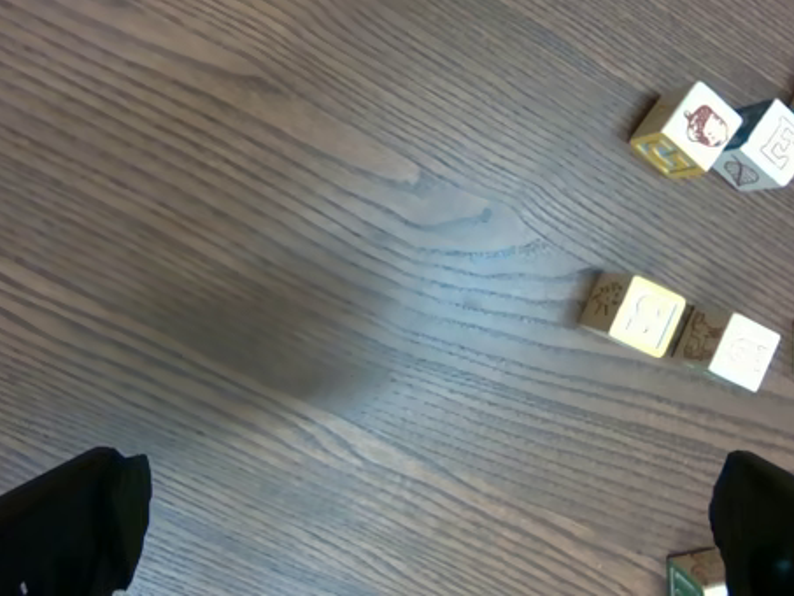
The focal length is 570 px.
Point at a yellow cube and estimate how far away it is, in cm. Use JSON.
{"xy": [635, 309], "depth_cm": 26.1}
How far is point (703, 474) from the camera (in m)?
0.309
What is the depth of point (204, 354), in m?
0.259
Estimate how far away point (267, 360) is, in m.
0.264
